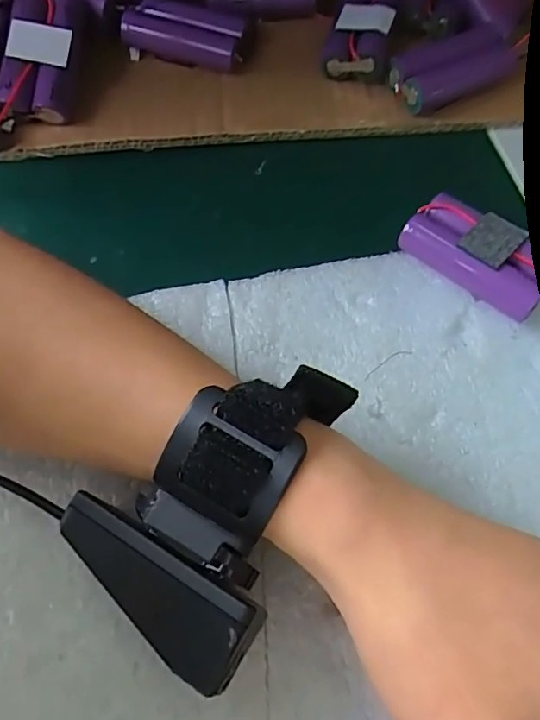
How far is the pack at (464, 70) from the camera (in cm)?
29.7
